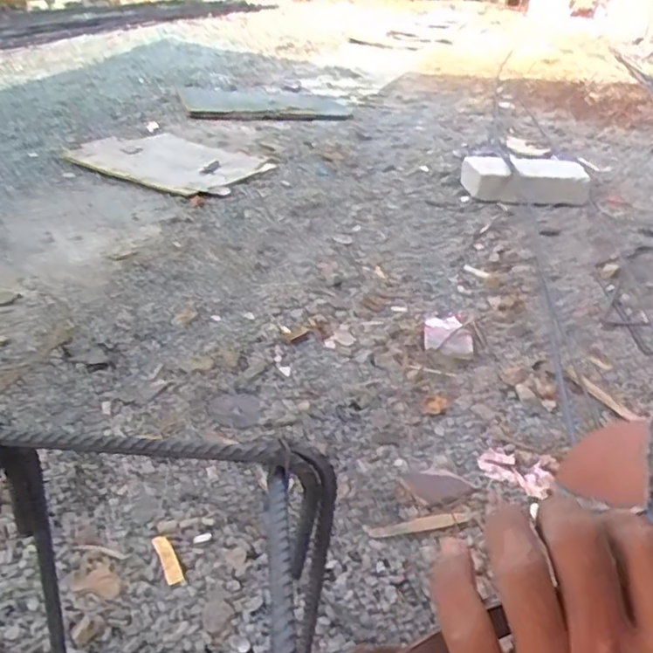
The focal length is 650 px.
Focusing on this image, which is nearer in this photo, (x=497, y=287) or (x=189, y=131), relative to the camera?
(x=497, y=287)

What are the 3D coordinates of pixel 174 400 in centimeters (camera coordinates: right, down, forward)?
(-19.7, 9.6, 83.9)

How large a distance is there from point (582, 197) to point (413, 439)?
1187 millimetres

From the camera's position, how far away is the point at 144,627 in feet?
1.819

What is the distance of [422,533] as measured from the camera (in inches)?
26.39

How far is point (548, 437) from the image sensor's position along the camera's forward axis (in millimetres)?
831

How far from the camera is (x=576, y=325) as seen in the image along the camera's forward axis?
3.715 feet

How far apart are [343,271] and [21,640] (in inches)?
33.12

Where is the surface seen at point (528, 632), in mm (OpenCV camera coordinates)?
(68, 103, 218)

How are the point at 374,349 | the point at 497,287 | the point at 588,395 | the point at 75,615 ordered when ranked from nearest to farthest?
1. the point at 75,615
2. the point at 588,395
3. the point at 374,349
4. the point at 497,287

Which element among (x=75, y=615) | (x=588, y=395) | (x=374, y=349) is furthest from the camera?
(x=374, y=349)

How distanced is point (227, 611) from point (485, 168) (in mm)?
1446

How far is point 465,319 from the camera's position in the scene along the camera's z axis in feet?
3.677

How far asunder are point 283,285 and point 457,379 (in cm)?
37.8

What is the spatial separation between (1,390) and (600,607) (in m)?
0.779

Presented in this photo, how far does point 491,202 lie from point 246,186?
641 millimetres

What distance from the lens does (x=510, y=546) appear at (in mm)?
233

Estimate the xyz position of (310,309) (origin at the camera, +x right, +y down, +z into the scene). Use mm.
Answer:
(-27, -29, 1089)

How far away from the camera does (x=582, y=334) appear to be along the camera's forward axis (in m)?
1.101

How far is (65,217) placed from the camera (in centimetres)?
123.0

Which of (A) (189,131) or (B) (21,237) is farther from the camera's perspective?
(A) (189,131)

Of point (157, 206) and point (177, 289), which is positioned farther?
point (157, 206)

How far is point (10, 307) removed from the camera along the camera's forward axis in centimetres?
96.1
